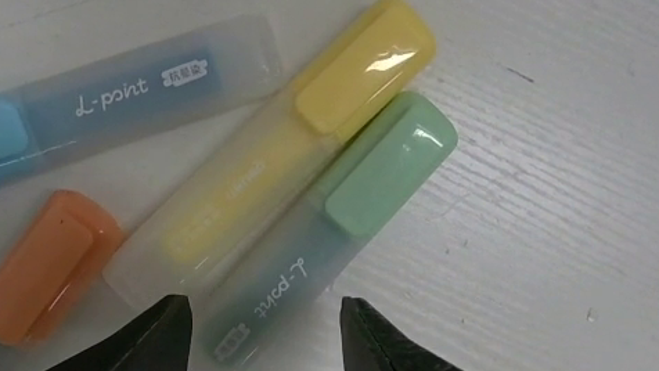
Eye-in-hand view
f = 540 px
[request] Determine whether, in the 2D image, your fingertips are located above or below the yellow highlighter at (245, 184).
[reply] below
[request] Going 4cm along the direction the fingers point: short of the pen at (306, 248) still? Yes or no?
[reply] no
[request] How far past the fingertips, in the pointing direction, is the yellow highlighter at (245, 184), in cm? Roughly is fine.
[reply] 3
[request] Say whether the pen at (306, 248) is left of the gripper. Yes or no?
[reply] no
